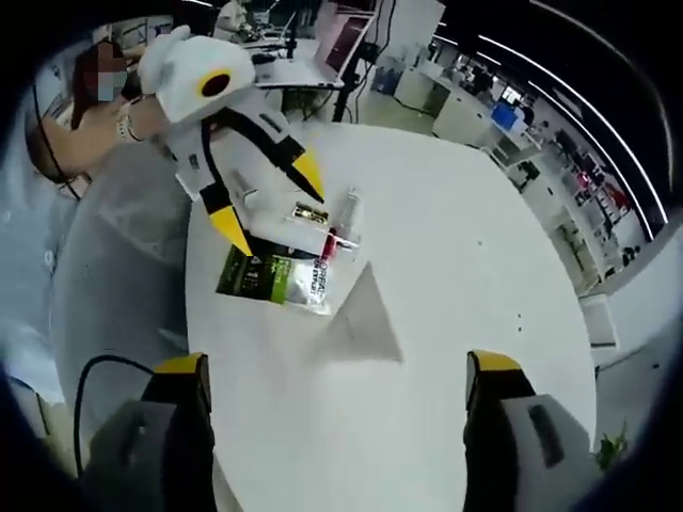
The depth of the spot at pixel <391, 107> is 276 cm.
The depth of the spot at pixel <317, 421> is 22 cm.
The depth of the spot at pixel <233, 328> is 26 cm.
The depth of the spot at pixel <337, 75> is 46 cm.
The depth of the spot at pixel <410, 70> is 242 cm.
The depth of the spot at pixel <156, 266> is 26 cm.
